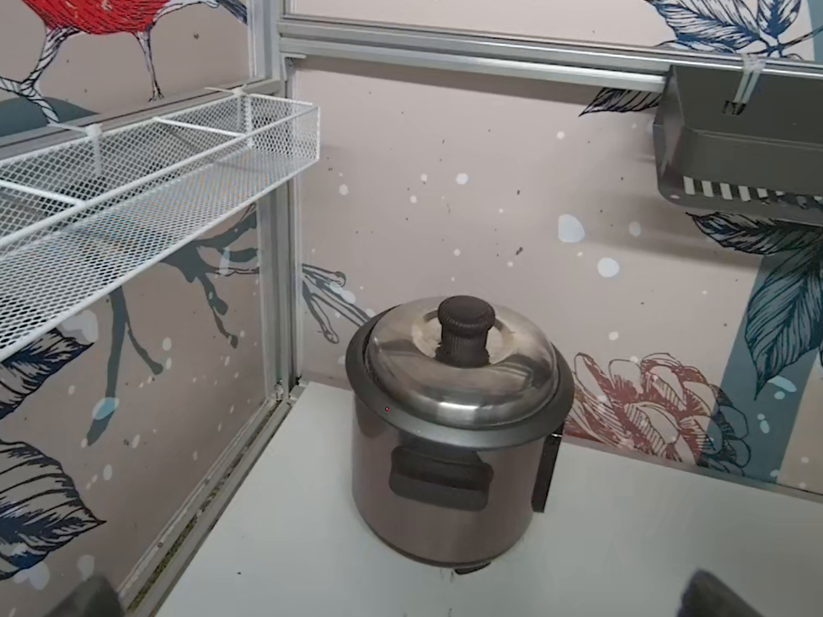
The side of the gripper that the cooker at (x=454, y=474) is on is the right.
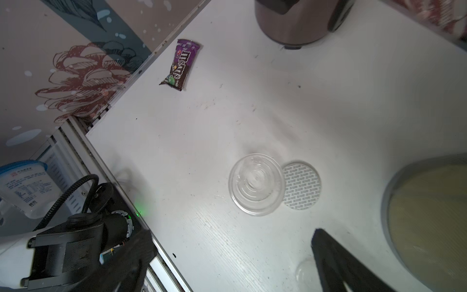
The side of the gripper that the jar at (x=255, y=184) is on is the right.
